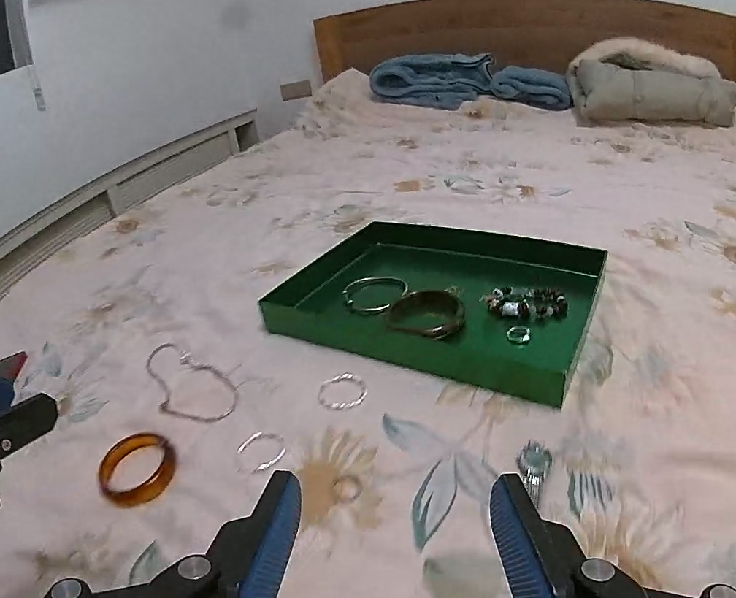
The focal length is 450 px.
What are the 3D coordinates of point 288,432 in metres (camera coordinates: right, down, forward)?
(-0.061, 0.100, 0.327)

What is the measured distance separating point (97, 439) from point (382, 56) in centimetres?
184.8

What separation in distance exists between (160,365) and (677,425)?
482 mm

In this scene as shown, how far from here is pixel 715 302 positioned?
364 mm

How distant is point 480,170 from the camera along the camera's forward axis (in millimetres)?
838

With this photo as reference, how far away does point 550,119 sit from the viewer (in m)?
1.222

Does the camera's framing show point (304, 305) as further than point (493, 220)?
No

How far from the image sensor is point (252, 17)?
1.890 metres

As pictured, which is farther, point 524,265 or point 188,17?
point 188,17

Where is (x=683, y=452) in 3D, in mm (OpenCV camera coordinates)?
(212, 96, 236)

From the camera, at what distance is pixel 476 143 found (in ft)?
3.477

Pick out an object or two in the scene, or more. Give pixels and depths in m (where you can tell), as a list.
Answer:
- watch (534, 464): 0.262 m
- silver chain (191, 387)
- green tray (306, 294): 0.501 m
- amber bangle (138, 470)

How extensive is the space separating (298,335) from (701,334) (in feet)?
1.254

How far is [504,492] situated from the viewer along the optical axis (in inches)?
3.93

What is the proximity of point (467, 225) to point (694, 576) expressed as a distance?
51.4 cm

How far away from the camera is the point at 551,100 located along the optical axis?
1.293 metres

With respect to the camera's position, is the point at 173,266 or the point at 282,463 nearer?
the point at 282,463

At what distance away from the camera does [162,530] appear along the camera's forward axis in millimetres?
264
